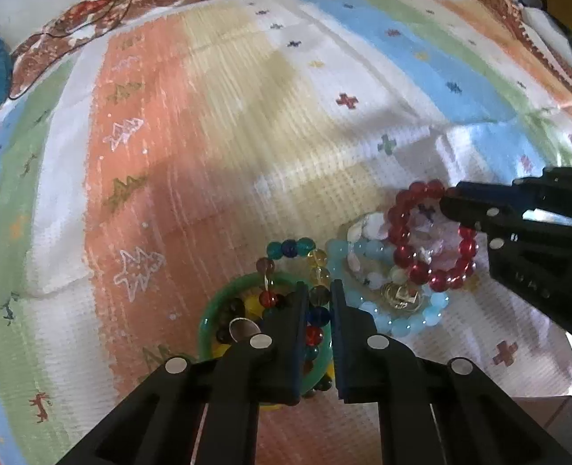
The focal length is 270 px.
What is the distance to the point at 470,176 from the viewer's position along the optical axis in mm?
172

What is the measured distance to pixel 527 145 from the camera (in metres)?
0.189

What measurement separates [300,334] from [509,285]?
3.34 inches

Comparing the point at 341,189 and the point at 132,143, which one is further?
the point at 132,143

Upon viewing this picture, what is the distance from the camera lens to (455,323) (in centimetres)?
13.5

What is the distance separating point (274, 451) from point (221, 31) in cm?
40.2

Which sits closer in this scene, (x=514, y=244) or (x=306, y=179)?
(x=514, y=244)

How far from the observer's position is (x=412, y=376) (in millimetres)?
59

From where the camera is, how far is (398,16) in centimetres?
30.2

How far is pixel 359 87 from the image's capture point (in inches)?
8.26

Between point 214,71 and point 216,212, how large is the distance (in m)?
0.157

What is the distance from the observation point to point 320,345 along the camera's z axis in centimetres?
12.2

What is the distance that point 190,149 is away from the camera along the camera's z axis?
188mm

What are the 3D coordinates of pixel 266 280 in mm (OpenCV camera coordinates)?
(-11, 26, 143)

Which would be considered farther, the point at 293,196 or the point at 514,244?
the point at 293,196

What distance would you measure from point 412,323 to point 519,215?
84mm

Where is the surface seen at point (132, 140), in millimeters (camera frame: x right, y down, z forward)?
(-133, -75, 196)
